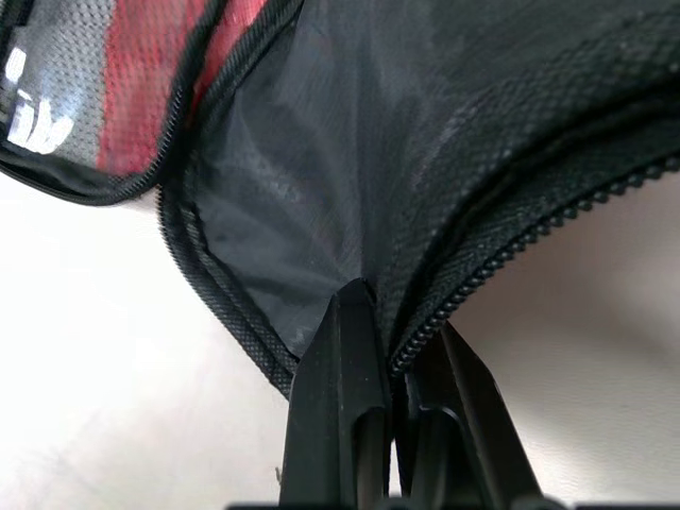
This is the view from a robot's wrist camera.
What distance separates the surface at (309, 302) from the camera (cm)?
Maybe 11.3 cm.
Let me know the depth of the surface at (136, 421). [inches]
I'd say 6.4 in.
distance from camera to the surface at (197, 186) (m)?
Looks like 0.140 m.
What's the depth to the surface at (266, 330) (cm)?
11.8 cm.
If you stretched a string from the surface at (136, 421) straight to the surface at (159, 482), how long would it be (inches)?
1.0 in or so.
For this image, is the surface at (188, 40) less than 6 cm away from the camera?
No.
